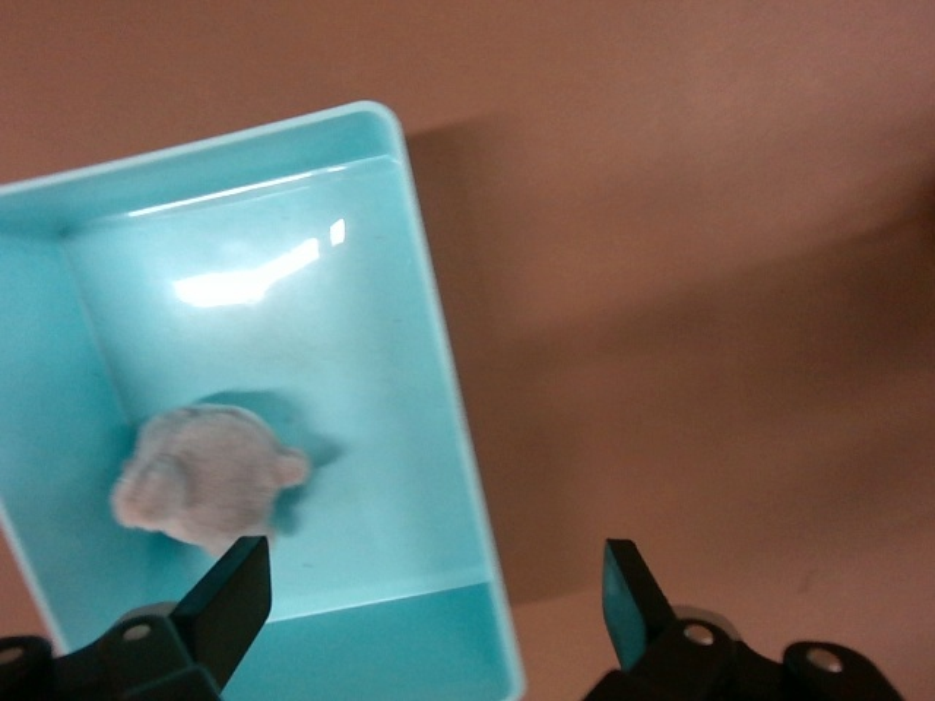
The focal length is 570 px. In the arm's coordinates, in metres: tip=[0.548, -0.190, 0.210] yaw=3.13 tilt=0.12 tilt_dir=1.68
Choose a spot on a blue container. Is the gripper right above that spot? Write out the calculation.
Blue container: at (440, 424)
Going straight down, the gripper lands at: (451, 384)
Offset right in the image ≈ -0.009 m
Offset up in the image ≈ -0.027 m
Image right, in the arm's axes = (cos(yaw), sin(yaw)) = (cos(3.13), sin(3.13)) = (-1.000, 0.012)
Image up, in the arm's axes = (-sin(yaw), cos(yaw)) = (-0.012, -1.000)
Move = offset right × image right + offset up × image up = -0.009 × (-1.000, 0.012) + (-0.027) × (-0.012, -1.000) = (0.009, 0.027) m
Target = tip + move = (0.548, -0.190) + (0.009, 0.027) = (0.557, -0.163) m
Distance to move = √(0.009² + 0.027²) = 0.028 m
Lined up (within 0.02 m)? 0.028 ≥ 0.02, so no
